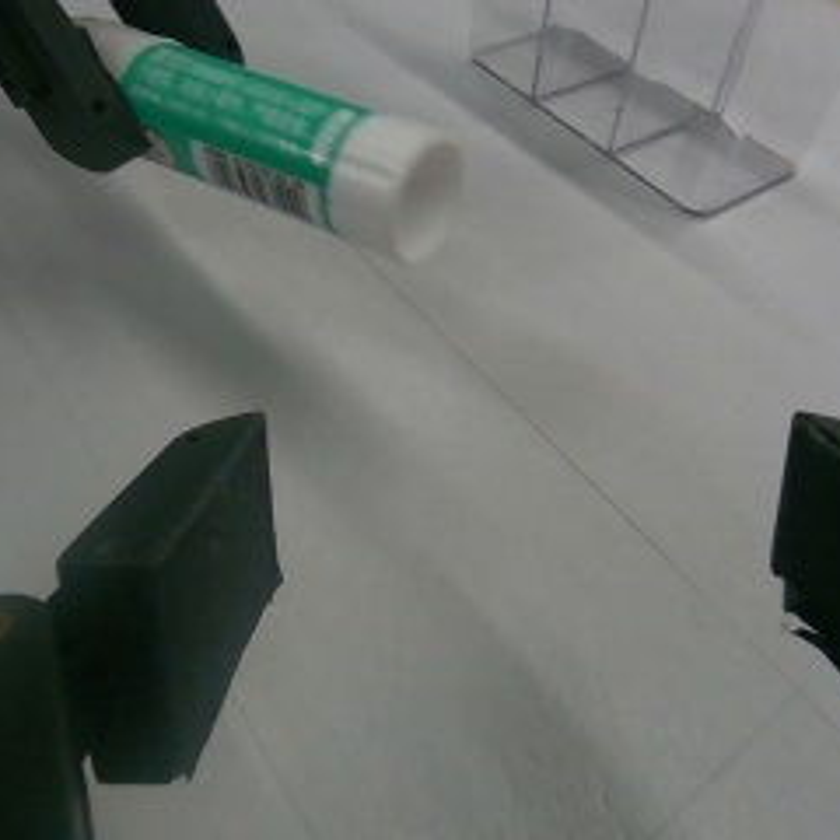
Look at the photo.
**Question:** What distance is the small bottle from the camera at?
a. 1.2 inches
b. 2.6 inches
c. 0.6 inches
d. 5.5 inches
**Answer:** d

**Question:** What's the real length of the small bottle, longest dimension?
a. 2.8 inches
b. 4.8 inches
c. 8.3 inches
**Answer:** a

**Question:** How wide do my fingers need to spread to hold the small bottle?
a. 0.2 inches
b. 0.4 inches
c. 2.0 inches
d. 0.9 inches
**Answer:** d

